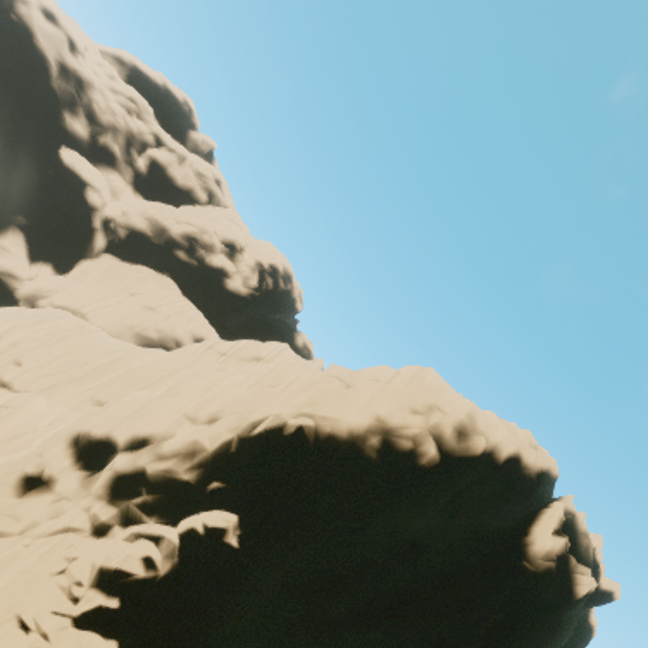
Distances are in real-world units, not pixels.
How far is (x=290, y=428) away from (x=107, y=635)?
8652 millimetres

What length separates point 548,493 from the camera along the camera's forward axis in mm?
25498

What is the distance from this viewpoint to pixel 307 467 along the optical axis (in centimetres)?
2025

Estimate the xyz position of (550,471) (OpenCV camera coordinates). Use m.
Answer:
(10.45, 6.79, 25.13)

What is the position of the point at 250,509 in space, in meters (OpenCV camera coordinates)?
(-2.53, 6.50, 19.49)

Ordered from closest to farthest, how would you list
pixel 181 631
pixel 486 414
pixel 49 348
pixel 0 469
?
pixel 181 631
pixel 0 469
pixel 486 414
pixel 49 348

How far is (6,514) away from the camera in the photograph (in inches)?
855

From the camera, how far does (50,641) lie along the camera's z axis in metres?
17.0

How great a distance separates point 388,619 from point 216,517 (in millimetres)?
7418

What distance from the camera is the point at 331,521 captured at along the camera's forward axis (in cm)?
2078

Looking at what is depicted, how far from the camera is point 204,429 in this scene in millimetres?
21651

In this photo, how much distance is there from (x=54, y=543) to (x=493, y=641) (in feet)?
53.4

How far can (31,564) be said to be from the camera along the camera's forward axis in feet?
63.7

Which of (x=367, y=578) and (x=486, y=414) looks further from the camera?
(x=486, y=414)

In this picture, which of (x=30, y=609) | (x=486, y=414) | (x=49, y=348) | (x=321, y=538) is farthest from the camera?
(x=49, y=348)

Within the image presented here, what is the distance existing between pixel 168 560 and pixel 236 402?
6262 millimetres

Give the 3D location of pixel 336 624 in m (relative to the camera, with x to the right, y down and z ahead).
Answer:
(0.52, 11.39, 20.99)

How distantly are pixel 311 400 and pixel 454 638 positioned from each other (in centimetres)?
1006

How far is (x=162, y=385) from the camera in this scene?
3688cm

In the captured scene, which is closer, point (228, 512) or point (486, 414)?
point (228, 512)

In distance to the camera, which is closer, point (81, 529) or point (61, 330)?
point (81, 529)

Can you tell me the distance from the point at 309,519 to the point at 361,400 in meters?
5.21

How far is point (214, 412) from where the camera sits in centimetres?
2240
